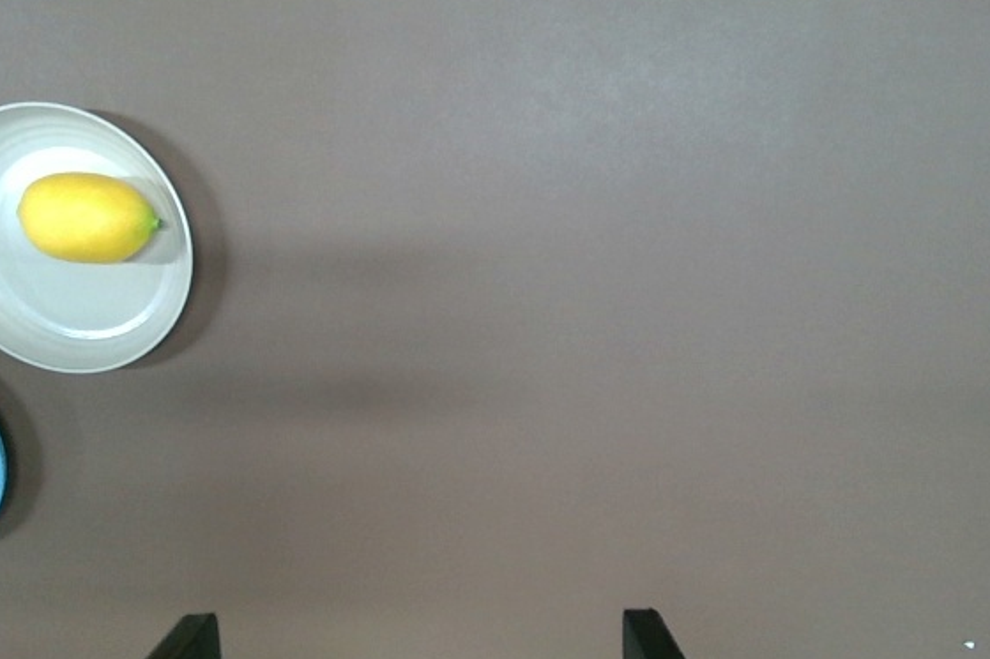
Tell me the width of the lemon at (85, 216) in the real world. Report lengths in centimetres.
6.0 centimetres

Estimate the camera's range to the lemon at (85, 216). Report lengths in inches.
18.0 inches

